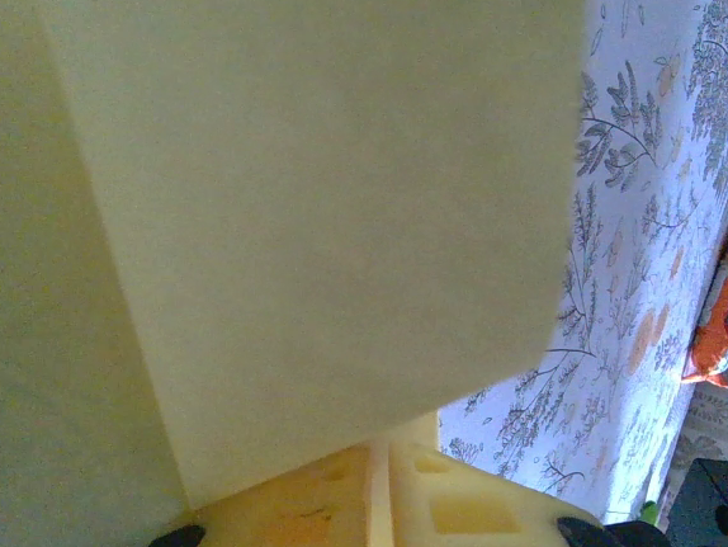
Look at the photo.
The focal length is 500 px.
How far into the scene is point 624,368, counting from the camera?
A: 51.8 centimetres B: 24.8 centimetres
B: 24.8 centimetres
Compute the depth difference, point 643,284 minus point 164,495.
A: 16.8 centimetres B: 92.2 centimetres C: 29.7 centimetres D: 52.3 centimetres
A: 16.8 centimetres
what is the distance from camera to point 502,152 minus the distance to point 255,258
A: 3.8 centimetres B: 17.0 centimetres C: 1.8 centimetres D: 8.1 centimetres
A: 3.8 centimetres
Q: distance between point 212,414 and point 367,515?
2.5 centimetres
Determine the distance from point 624,368 to point 255,258.
A: 49.6 centimetres B: 5.6 centimetres C: 11.6 centimetres D: 24.0 centimetres
D: 24.0 centimetres
Taking 10 centimetres as the threshold, is point 212,414 beyond it from the camera?
A: No B: Yes
A: No
how far away is point 367,515 from the camera in this shot
A: 1.8 centimetres B: 4.2 centimetres C: 2.7 centimetres D: 6.5 centimetres
D: 6.5 centimetres
